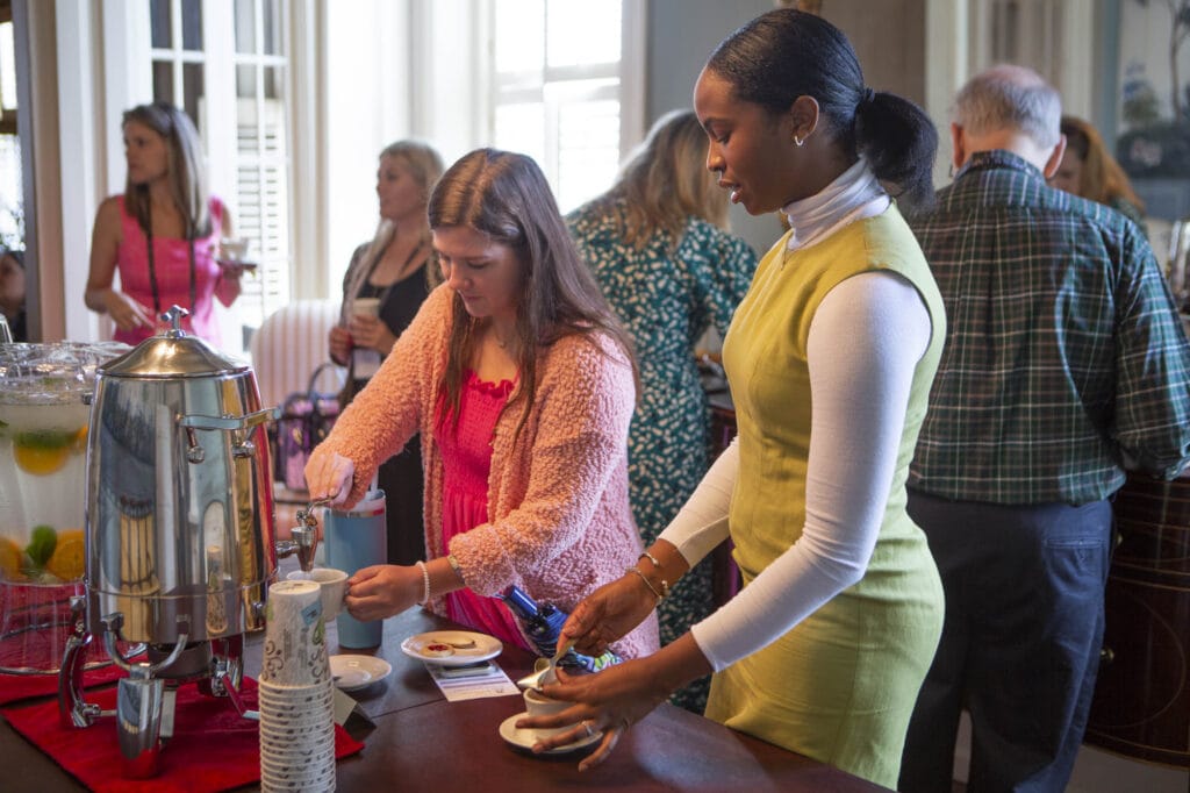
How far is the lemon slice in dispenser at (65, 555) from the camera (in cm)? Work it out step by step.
Edge pixels: (66, 530), (66, 582)
Actual span parallel to the image plane: about 6.5 cm
Span in the image = 582 - 530 = 52 px
Focal length: about 1260 px
Depth = focal length * actual span / span in the image = 1260 * 6.5 / 52 = 157.5 cm
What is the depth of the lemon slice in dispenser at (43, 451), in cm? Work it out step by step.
Edge pixels: (12, 443), (81, 443)
Actual span parallel to the image plane: about 8.6 cm
Span in the image = 81 - 12 = 69 px
Depth = focal length * actual span / span in the image = 1260 * 8.6 / 69 = 157.0 cm
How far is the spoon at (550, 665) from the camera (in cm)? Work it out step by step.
Edge pixels: (520, 687), (571, 642)
Actual span parallel to the image plane: about 7.2 cm
Span in the image = sqrt((571 - 520)^2 + (687 - 642)^2) = 68 px
Depth = focal length * actual span / span in the image = 1260 * 7.2 / 68 = 133.4 cm
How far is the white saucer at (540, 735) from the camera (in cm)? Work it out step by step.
Edge pixels: (500, 724), (593, 746)
Actual span parallel to the image plane: about 9.8 cm
Span in the image = sqrt((593 - 500)^2 + (746 - 724)^2) = 96 px
Depth = focal length * actual span / span in the image = 1260 * 9.8 / 96 = 128.6 cm
